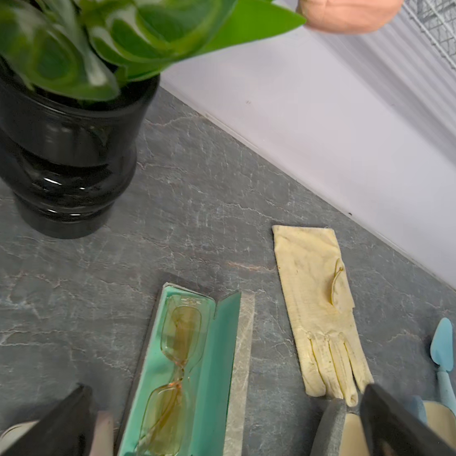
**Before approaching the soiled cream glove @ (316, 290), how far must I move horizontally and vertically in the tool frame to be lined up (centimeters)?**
You'd move 14.6 cm right and 16.5 cm down.

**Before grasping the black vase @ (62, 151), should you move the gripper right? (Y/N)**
N

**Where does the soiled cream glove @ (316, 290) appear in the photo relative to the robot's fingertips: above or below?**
The soiled cream glove @ (316, 290) appears above the robot's fingertips in the photo.

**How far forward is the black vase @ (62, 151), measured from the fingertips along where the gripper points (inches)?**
About 4.1 in, forward only.

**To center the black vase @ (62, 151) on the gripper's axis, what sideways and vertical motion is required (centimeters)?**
It's 9.2 cm left and 5.9 cm up.

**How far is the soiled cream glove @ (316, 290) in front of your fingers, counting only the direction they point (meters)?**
That'd be 0.287 m.

